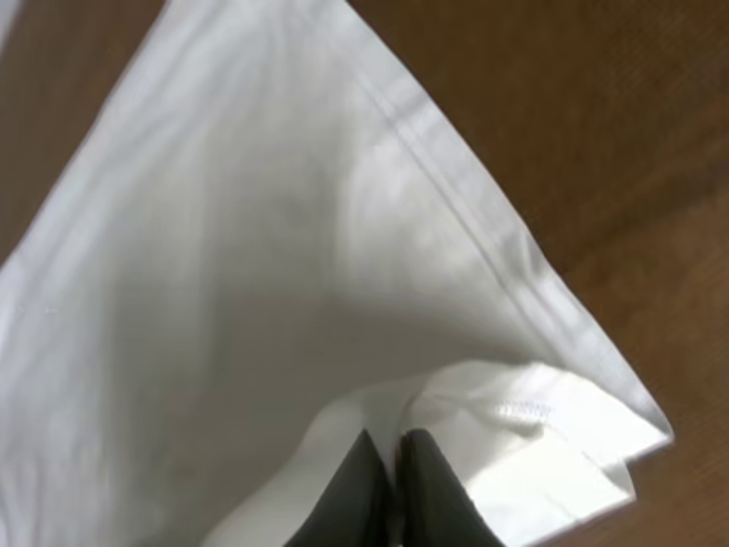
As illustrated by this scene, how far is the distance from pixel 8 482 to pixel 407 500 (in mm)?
437

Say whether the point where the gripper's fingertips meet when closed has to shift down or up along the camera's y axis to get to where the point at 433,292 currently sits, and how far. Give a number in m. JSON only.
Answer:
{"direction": "up", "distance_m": 0.027}

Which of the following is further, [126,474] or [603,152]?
[126,474]

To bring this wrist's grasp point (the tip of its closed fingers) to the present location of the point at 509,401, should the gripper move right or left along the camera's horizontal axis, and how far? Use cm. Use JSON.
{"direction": "right", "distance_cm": 5.0}

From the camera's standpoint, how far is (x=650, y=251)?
162 mm

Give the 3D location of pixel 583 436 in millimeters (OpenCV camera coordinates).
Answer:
(79, 58, 172)

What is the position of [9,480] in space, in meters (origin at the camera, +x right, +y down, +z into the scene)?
(-0.268, 0.157, 0.388)

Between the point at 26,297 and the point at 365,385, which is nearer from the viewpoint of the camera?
the point at 365,385

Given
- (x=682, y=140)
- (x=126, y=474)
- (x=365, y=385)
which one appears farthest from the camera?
(x=126, y=474)

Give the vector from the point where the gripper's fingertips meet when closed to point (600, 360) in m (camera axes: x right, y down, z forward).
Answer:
(0.078, -0.003, 0.075)

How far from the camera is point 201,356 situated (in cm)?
27.8

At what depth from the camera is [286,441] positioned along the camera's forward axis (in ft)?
0.80

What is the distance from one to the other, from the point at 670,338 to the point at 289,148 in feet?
0.60

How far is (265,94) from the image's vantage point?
0.25m

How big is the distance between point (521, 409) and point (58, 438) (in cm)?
32.7

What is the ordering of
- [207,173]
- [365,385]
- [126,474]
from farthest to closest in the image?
1. [126,474]
2. [207,173]
3. [365,385]

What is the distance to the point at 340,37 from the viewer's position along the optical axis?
22.8 cm

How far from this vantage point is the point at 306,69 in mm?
239

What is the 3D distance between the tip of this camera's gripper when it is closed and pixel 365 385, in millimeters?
126

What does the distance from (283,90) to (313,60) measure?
0.02m

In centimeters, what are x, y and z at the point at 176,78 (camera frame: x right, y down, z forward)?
(-10.7, -11.3, 28.9)

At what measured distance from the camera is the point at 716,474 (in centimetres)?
15.2

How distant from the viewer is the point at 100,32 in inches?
12.88

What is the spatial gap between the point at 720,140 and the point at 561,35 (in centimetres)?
6.7

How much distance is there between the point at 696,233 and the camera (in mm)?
154

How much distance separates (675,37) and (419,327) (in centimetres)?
13.9

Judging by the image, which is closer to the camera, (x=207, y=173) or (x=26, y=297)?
(x=207, y=173)
